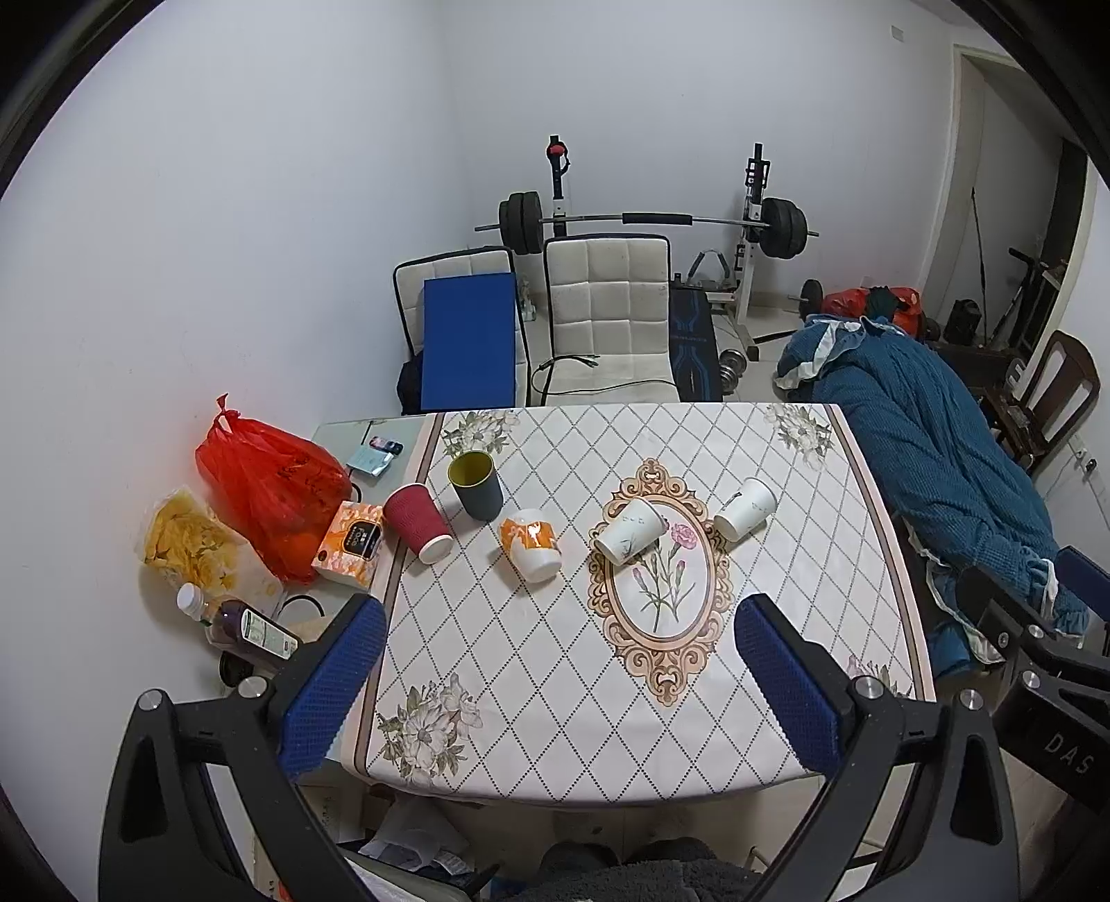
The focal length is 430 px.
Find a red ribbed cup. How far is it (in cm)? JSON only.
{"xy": [419, 520], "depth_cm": 63.9}
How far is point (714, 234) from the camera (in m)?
2.071
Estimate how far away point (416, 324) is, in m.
1.364
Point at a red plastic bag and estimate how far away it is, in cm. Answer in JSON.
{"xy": [267, 486], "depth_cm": 58.6}
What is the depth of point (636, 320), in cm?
138.5
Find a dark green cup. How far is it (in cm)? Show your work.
Pixel: (475, 485)
Endpoints: (459, 497), (497, 477)
Size in pixels = √((497 − 459)² + (497 − 477)²) = 43 px
Real size ≈ 6.9 cm
Depth = focal length × real size / size in pixels = 430 × 6.9 / 43 = 69.0 cm
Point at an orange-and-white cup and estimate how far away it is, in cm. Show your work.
Pixel: (531, 544)
Endpoints: (523, 519), (539, 582)
Size in pixels = √((539 − 523)² + (582 − 519)²) = 65 px
Real size ≈ 9.5 cm
Depth = focal length × real size / size in pixels = 430 × 9.5 / 65 = 62.8 cm
